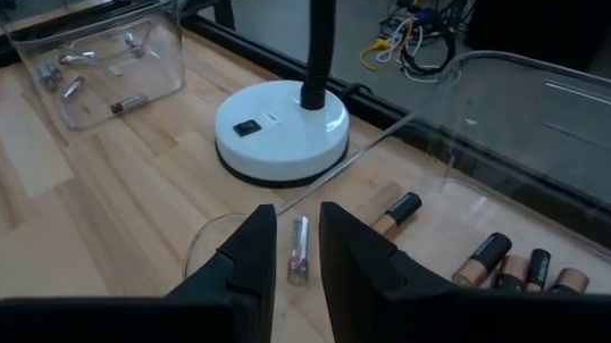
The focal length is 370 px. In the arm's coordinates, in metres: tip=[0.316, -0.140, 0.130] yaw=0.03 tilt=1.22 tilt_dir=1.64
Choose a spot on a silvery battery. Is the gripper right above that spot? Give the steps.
Silvery battery: pixel (296, 250)
Going straight down, the gripper lands: below the picture
Gap right in the picture ~ 0.005 m
Gap up in the picture ~ 0.079 m
Picture right, in the arm's axes = (cos(yaw), sin(yaw)) = (cos(0.03), sin(0.03)) = (1.000, 0.030)
Picture up, in the arm's axes = (-sin(yaw), cos(yaw)) = (-0.030, 1.000)
Move = gap right * picture right + gap up * picture up = 0.005 * (1.000, 0.030) + 0.079 * (-0.030, 1.000) = (0.003, 0.079) m
Target = tip + move = (0.316, -0.140) + (0.003, 0.079) = (0.319, -0.061) m
Distance to move = sqrt(0.003**2 + 0.079**2) = 0.079 m
Lined up (within 0.02 m)? 0.079 >= 0.02, so no
